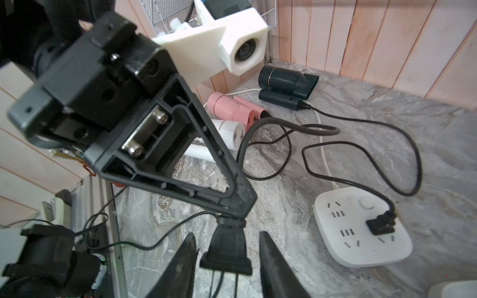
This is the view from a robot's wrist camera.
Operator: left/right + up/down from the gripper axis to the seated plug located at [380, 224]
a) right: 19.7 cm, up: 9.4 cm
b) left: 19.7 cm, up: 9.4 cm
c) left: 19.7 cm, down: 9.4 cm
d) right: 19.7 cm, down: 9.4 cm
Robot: d
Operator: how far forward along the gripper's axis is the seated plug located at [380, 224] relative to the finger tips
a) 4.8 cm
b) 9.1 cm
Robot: b
